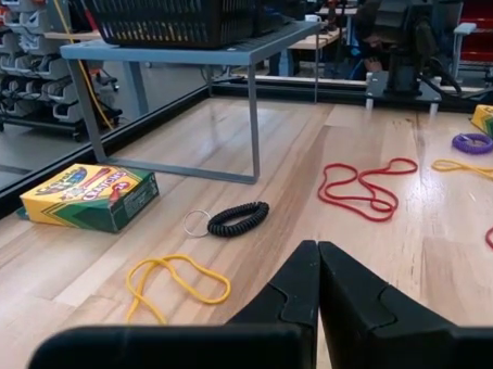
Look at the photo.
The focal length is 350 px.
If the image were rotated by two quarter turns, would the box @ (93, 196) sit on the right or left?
right
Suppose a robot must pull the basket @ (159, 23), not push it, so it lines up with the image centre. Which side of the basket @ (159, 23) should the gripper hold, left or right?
right
